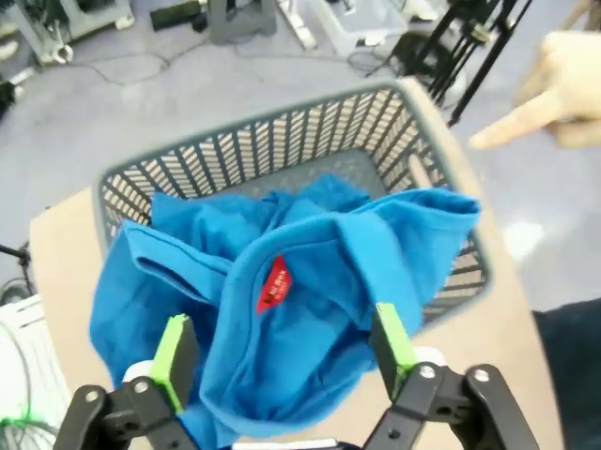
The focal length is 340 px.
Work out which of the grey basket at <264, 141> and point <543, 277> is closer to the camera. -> Going with the grey basket at <264, 141>.
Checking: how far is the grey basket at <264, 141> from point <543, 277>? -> Roughly 5.2 ft in a straight line.
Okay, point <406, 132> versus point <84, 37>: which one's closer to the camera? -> The nearer one is point <406, 132>.
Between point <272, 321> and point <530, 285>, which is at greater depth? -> It would be point <530, 285>.
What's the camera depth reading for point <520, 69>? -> Depth: 5.4 ft.
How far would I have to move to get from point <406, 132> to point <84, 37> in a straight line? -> Around 6.8 ft.
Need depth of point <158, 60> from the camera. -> 4.7 ft from the camera.
